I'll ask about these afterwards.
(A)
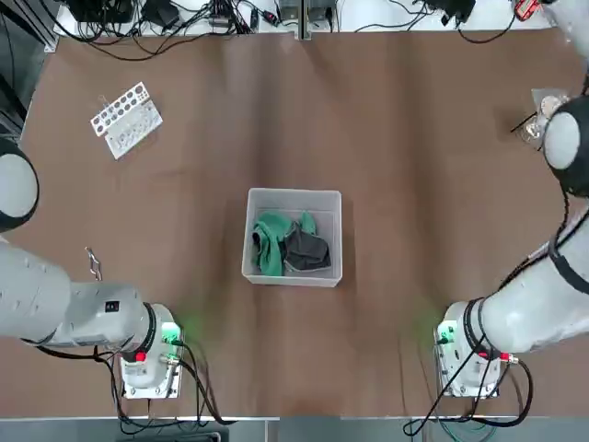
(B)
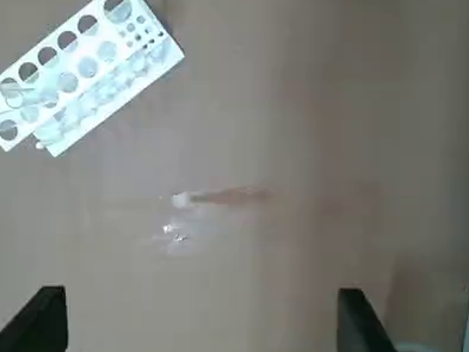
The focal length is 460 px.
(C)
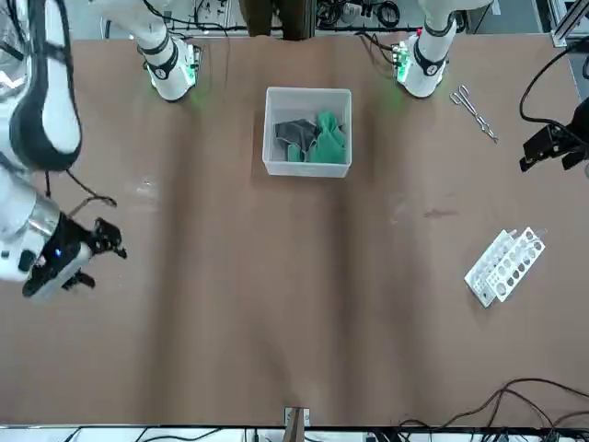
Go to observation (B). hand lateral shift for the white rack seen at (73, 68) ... 16.8 cm left
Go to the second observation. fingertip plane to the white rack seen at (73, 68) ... 35.7 cm
